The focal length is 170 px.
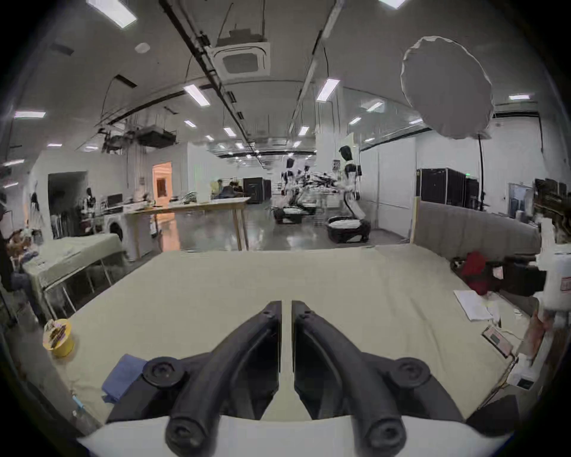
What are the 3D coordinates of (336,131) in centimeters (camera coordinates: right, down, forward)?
(185.9, -354.9, 532.9)

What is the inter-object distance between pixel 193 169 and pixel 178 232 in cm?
387.0

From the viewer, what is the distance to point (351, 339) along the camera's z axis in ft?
1.326

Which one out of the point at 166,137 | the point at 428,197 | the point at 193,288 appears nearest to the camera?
the point at 193,288

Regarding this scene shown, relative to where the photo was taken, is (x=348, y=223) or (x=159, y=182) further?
(x=159, y=182)

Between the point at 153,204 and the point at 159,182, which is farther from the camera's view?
the point at 159,182

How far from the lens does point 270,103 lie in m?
6.461

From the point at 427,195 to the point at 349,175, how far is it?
9.328ft

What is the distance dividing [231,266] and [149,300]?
0.495 metres

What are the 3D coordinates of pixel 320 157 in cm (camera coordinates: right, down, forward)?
(124.2, -255.2, 563.5)

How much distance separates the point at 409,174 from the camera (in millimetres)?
2252

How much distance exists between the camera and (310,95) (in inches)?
215.12

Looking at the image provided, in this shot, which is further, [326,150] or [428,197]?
[326,150]

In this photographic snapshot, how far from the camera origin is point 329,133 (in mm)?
5378

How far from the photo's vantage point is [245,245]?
274.4cm

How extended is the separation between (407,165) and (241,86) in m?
6.515

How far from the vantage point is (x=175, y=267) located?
874 mm

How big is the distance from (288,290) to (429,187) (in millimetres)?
4622

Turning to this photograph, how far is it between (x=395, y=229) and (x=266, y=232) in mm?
2560

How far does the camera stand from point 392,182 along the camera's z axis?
273.5cm

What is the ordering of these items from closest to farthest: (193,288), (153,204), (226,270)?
1. (193,288)
2. (226,270)
3. (153,204)

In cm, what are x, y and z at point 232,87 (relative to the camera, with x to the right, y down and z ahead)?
(-213.1, -564.9, 499.5)

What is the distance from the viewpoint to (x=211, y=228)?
412.1 cm
